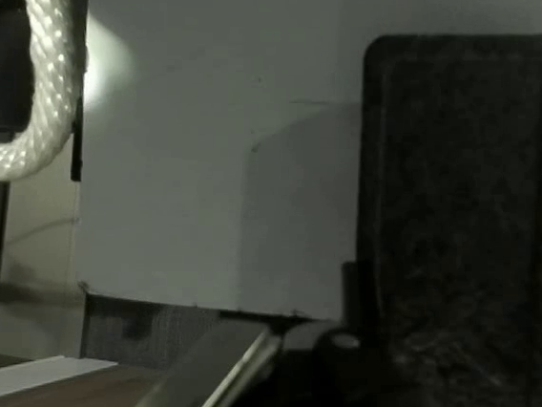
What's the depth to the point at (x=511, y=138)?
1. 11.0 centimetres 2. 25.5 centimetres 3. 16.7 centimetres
3.
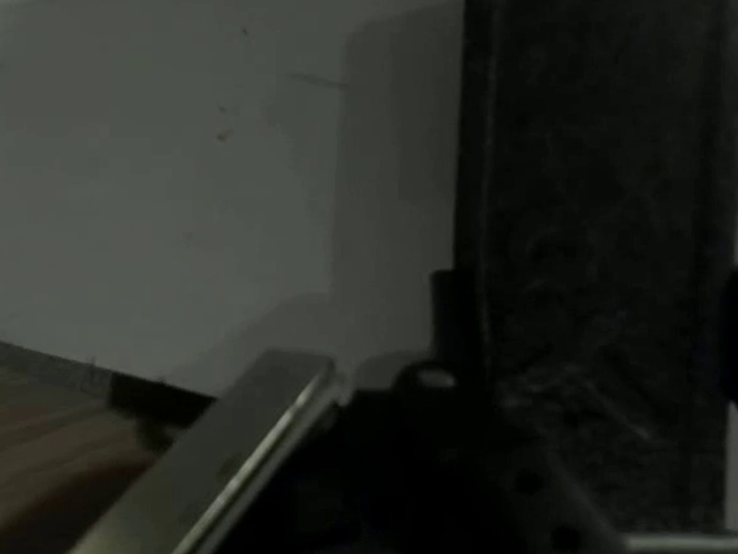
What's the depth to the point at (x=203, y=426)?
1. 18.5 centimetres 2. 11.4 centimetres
2.
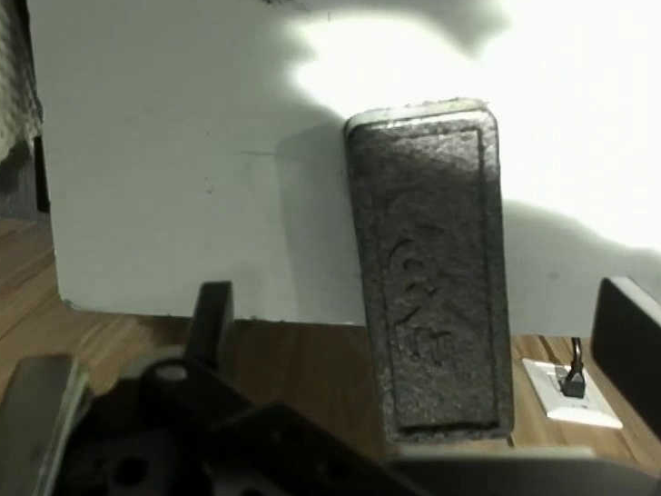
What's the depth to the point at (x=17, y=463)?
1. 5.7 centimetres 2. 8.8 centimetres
2.
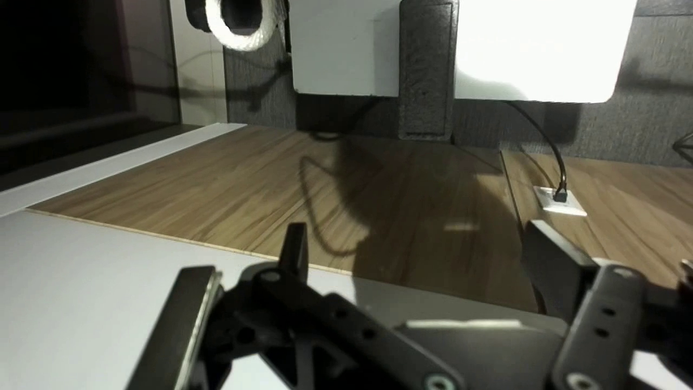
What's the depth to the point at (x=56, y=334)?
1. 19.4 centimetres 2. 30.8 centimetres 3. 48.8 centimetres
3.
